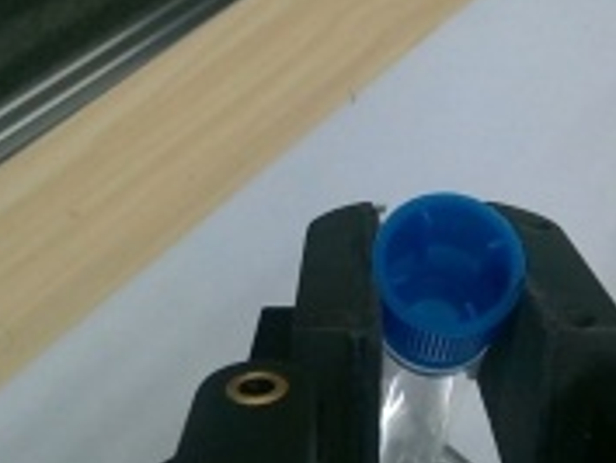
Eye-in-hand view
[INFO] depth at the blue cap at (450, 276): 0.10 m
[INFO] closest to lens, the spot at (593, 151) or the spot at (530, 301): The spot at (530, 301)
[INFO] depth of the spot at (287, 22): 0.38 m
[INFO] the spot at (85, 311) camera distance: 0.30 m
